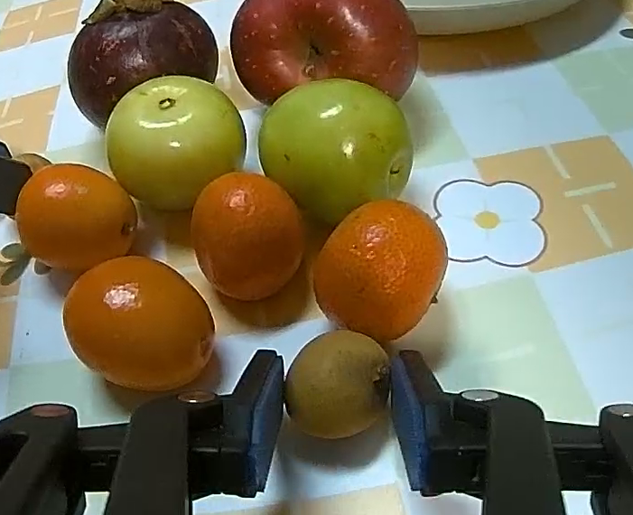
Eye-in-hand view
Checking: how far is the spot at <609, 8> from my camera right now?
approx. 28.9 cm
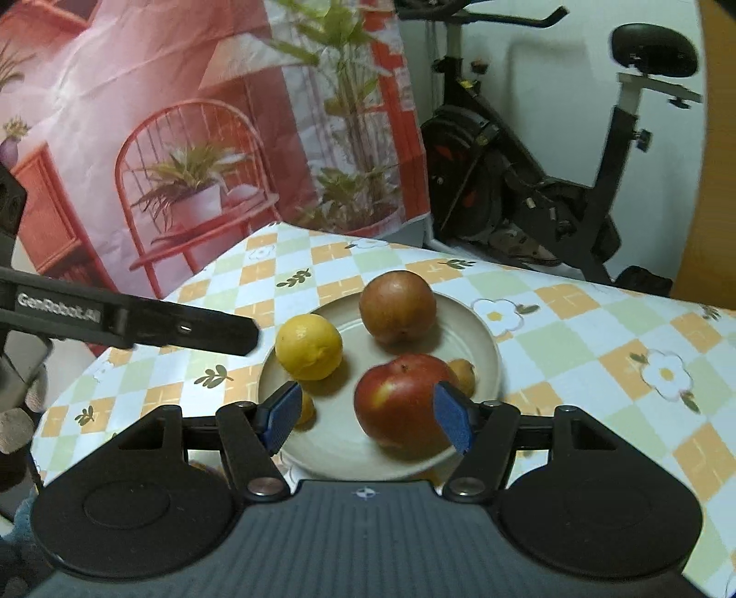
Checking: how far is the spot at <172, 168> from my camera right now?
approx. 71.5 cm
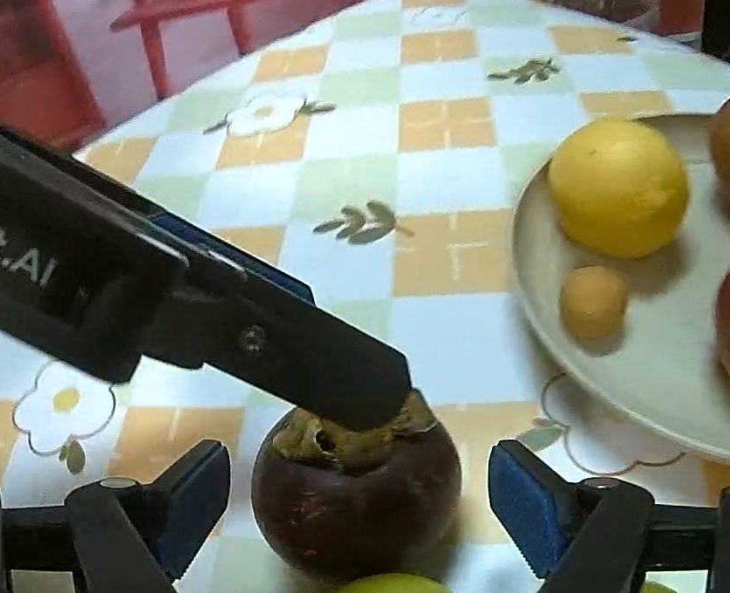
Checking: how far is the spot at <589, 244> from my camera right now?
approx. 24.3 cm
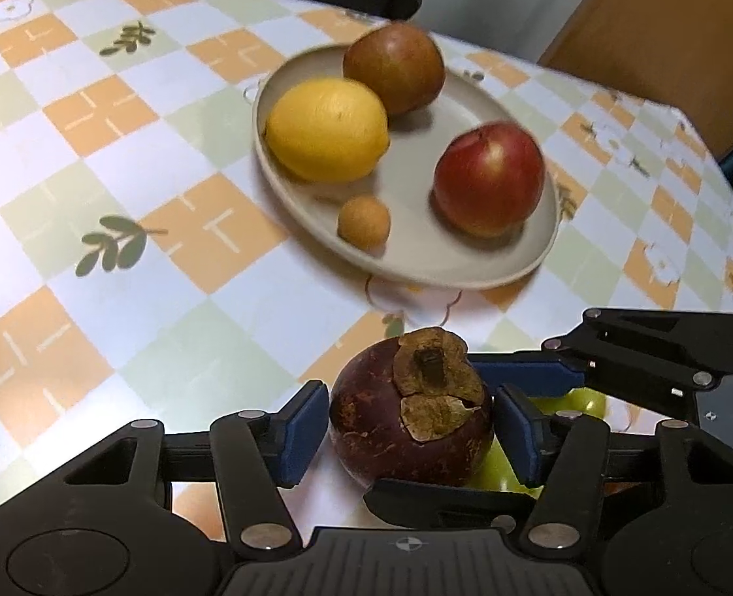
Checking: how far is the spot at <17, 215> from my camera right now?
approx. 19.3 cm
